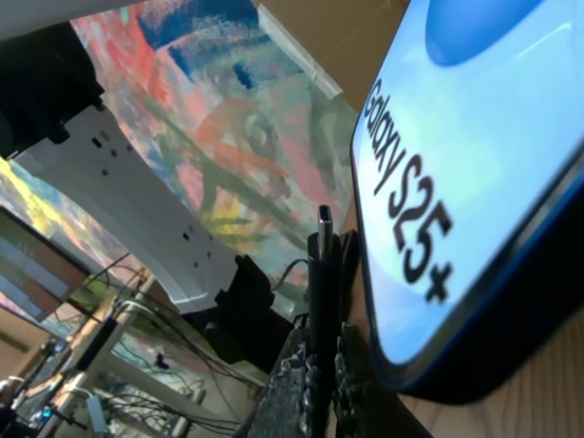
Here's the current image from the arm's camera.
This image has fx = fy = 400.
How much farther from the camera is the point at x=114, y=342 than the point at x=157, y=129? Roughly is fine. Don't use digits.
thirty-six centimetres
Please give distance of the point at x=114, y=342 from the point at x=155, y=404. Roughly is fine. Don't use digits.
twenty-eight centimetres
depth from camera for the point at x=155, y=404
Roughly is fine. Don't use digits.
one hundred fifty centimetres
